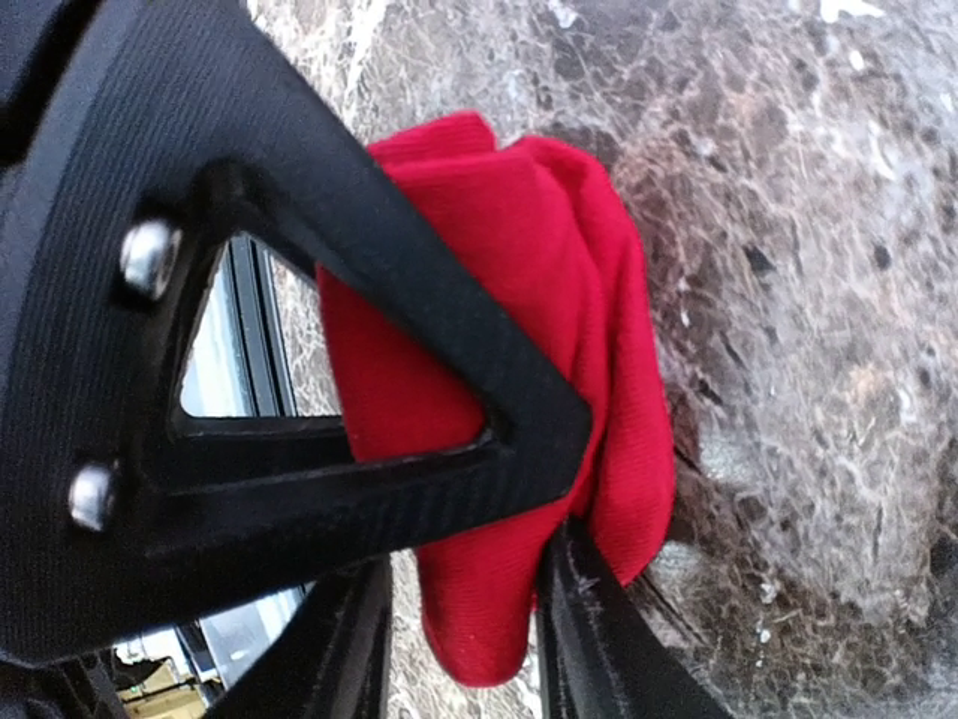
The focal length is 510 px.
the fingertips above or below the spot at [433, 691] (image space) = above
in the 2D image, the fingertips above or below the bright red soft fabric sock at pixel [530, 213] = below
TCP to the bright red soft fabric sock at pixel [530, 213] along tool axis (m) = 0.011
